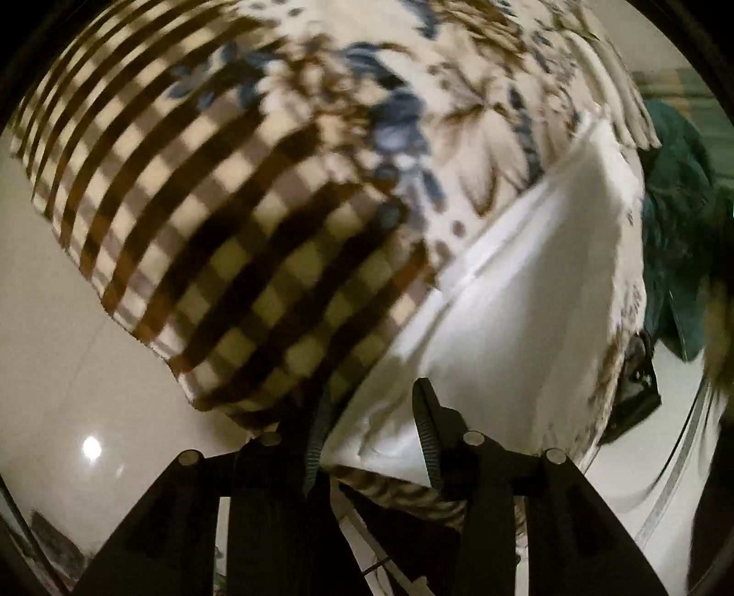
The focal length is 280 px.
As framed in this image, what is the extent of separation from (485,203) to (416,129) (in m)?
0.07

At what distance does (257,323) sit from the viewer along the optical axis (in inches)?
5.45

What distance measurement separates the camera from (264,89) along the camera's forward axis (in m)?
0.11

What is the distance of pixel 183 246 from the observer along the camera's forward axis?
11.6cm

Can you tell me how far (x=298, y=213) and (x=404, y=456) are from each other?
14.2cm

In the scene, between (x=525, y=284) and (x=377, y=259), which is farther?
(x=525, y=284)

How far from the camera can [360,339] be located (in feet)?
0.53

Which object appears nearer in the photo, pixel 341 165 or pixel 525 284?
pixel 341 165

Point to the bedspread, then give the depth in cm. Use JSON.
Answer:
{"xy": [257, 193], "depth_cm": 12.4}

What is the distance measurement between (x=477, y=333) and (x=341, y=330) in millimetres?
88

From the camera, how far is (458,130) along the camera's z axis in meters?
0.17

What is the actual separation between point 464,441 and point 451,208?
145 mm

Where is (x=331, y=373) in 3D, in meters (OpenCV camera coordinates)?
(-0.022, 0.037, 0.158)

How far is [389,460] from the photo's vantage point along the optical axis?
0.14 m

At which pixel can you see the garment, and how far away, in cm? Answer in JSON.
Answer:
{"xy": [519, 294], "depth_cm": 18.3}

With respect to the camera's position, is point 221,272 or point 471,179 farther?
point 471,179

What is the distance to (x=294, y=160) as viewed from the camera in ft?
0.41

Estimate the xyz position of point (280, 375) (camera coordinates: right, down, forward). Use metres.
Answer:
(-0.049, 0.037, 0.149)

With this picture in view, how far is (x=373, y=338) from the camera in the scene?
0.539ft
